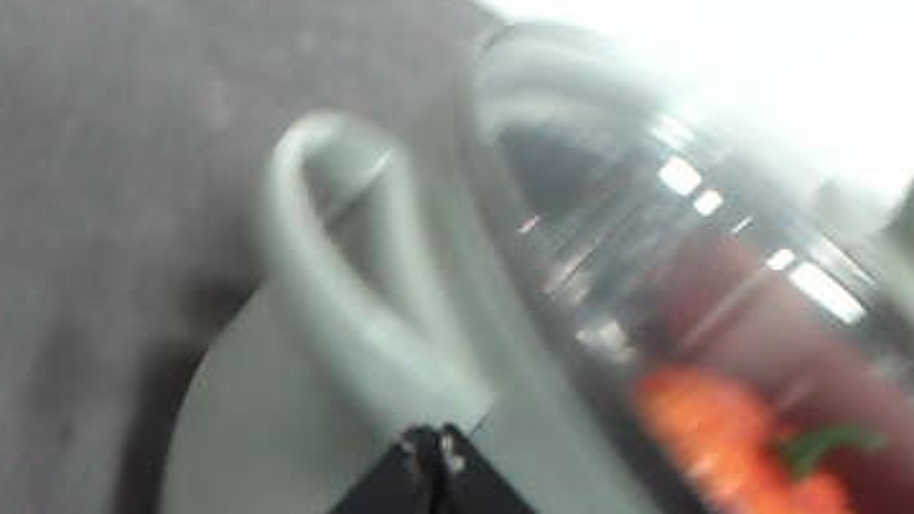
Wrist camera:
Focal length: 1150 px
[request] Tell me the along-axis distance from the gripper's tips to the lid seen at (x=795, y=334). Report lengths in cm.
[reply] 18.9
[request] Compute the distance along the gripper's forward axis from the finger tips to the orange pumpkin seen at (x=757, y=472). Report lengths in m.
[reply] 0.149
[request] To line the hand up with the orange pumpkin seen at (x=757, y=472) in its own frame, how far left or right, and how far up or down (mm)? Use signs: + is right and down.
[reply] [+86, +95]
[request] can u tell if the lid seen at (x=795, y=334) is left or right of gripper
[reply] right
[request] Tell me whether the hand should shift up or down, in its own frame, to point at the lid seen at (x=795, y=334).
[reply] down
